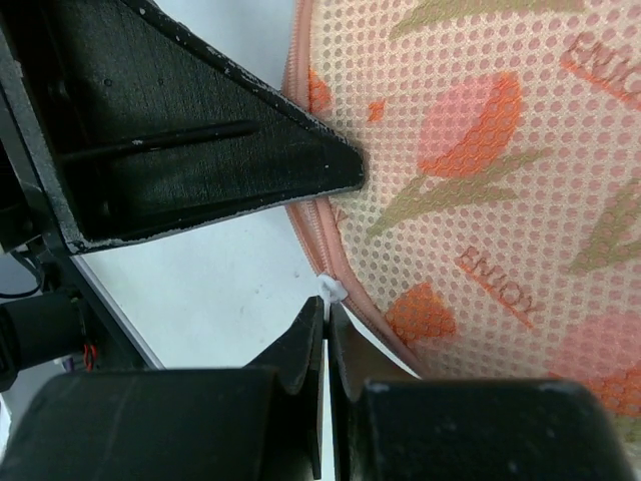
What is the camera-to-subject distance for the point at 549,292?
9.5 centimetres

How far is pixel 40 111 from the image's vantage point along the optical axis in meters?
0.09

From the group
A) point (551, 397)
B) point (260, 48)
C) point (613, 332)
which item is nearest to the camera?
point (551, 397)

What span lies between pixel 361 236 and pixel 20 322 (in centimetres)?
35.4

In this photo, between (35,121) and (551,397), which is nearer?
(551,397)

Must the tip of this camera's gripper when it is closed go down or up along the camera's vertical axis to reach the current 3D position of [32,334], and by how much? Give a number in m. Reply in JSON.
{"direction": "down", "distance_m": 0.058}

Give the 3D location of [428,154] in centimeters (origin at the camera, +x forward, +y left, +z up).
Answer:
(10.8, -2.7, 2.5)

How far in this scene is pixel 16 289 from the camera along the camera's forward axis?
16.28 inches

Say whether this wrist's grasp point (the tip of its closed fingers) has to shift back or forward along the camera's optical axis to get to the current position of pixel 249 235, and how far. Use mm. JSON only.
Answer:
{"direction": "forward", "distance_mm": 97}

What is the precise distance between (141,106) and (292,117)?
0.04 meters

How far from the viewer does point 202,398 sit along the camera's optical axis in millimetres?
33

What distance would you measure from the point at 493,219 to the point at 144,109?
3.80 inches

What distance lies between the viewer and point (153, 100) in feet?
0.34

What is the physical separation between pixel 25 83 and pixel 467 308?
120mm

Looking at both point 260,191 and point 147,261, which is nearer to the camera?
point 260,191

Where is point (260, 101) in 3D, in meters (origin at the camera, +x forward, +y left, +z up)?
(0.111, 0.019, 0.041)

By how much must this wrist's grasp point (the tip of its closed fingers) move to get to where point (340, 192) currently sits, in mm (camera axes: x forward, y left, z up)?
(-22, -5, 35)

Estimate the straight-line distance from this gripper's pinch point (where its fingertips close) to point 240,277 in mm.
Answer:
121

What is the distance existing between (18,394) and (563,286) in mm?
675

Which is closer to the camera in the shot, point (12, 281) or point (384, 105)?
point (384, 105)

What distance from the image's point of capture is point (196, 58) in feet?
0.34

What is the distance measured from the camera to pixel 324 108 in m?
0.12

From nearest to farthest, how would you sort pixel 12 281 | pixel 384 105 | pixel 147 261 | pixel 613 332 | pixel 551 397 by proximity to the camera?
pixel 551 397 → pixel 613 332 → pixel 384 105 → pixel 147 261 → pixel 12 281

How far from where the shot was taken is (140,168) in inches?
4.32

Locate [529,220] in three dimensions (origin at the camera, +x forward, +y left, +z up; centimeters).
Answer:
(9.5, -4.9, 0.6)

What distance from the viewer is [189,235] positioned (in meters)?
0.28
